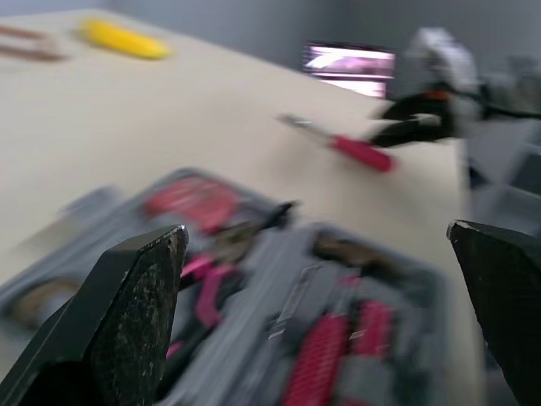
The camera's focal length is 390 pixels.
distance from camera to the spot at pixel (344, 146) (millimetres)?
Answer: 474
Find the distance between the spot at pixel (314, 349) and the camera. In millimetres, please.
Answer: 216
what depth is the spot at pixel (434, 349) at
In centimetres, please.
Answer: 23.2
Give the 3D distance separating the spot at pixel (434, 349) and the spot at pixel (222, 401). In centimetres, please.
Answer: 12.8
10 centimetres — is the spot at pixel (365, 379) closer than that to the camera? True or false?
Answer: false
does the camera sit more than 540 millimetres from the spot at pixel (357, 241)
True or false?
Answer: false
